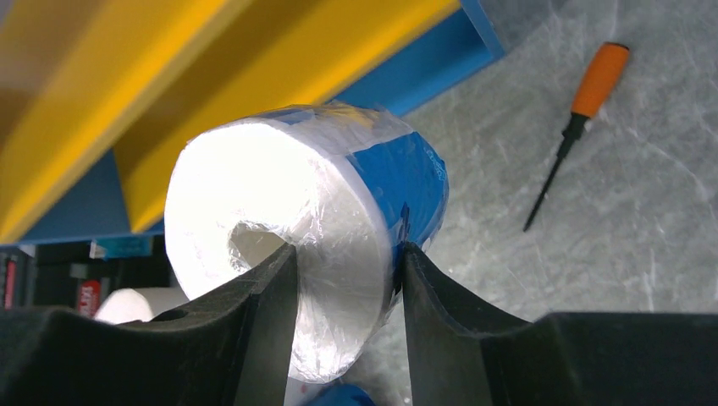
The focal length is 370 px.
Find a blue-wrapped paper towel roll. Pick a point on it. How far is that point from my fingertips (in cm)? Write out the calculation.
Where the fingertips would meet: pixel (351, 247), depth ~ 14.9 cm
Blue-wrapped paper towel roll: pixel (320, 178), depth ~ 12.3 cm
Ahead = object depth - fingertip depth = 12.3 - 14.9 = -2.6 cm
Right of the fingertips ~ -0.9 cm
Down from the fingertips ~ -2.6 cm
Distance = sqrt(ahead**2 + right**2 + down**2) = sqrt((-2.6)**2 + (-0.9)**2 + (-2.6)**2) = 3.8 cm
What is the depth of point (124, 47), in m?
0.252
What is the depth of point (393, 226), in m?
0.128
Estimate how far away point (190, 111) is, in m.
0.429
